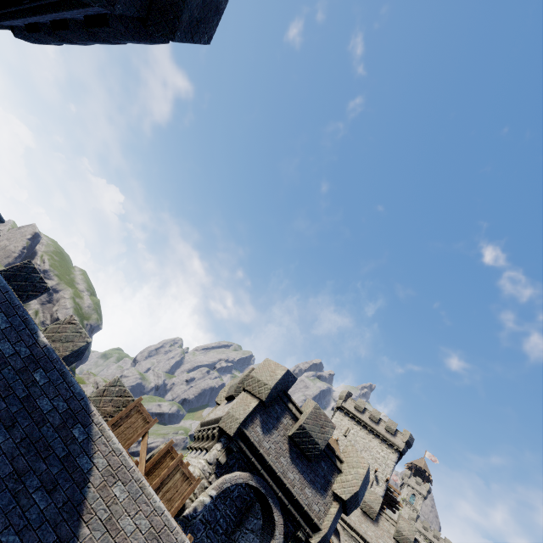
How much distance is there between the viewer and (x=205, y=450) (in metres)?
11.0

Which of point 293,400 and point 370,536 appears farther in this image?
point 370,536

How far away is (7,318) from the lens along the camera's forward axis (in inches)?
243

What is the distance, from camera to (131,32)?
24.8 feet

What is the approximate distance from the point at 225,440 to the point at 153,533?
570cm

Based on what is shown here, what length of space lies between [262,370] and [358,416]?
124ft

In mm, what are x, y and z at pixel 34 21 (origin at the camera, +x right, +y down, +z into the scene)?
(-8175, -8614, 9359)

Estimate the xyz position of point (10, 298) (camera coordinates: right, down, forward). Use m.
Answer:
(-6.14, 0.63, 6.39)

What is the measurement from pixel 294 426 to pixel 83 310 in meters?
87.1

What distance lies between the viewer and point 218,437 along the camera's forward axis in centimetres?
1120

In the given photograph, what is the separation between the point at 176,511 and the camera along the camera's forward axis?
8.62 m

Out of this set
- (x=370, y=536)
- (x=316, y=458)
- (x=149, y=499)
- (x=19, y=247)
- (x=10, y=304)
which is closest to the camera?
(x=149, y=499)

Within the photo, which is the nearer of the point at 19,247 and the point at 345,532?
the point at 345,532

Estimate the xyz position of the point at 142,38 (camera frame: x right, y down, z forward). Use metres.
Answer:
(-3.72, -6.70, 7.81)

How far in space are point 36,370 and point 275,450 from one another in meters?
8.95

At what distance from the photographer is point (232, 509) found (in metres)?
13.1

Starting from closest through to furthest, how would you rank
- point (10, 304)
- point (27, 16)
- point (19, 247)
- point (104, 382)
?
point (10, 304), point (27, 16), point (104, 382), point (19, 247)

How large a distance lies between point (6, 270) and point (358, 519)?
31104 mm

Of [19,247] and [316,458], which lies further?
[19,247]

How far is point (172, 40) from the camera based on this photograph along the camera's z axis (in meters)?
6.76

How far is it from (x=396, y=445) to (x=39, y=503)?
4644 centimetres

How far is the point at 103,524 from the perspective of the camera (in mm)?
5234

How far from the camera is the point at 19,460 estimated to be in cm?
519
